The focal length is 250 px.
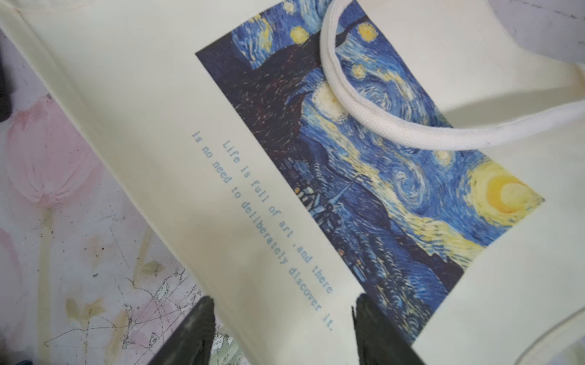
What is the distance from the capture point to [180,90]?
19.4 cm

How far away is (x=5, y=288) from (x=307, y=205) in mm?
295

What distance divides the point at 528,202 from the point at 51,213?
0.416 m

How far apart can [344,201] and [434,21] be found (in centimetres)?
17.5

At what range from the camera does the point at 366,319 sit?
90mm

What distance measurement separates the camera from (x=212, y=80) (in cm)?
19.5

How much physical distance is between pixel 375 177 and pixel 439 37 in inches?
5.33

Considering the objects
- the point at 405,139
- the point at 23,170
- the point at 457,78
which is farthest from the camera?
the point at 23,170

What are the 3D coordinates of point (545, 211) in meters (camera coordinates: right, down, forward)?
(0.191, 0.020, 0.194)

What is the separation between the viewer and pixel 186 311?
8.68 inches

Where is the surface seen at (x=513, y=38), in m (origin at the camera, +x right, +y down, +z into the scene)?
(0.201, -0.123, 0.225)

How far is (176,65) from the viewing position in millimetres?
193

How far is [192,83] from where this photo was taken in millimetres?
194

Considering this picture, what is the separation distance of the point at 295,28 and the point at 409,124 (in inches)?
4.68

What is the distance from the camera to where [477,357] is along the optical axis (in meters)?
0.194

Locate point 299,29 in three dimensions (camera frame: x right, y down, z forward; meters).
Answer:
(0.006, -0.122, 0.204)

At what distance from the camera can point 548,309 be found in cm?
19.5

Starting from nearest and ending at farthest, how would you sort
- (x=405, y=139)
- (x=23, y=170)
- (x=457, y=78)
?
(x=405, y=139) → (x=457, y=78) → (x=23, y=170)

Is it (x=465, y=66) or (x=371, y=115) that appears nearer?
(x=371, y=115)

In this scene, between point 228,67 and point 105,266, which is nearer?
point 228,67

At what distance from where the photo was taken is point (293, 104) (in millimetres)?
198

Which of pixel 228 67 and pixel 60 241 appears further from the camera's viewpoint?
pixel 60 241

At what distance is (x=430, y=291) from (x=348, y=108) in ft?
0.469
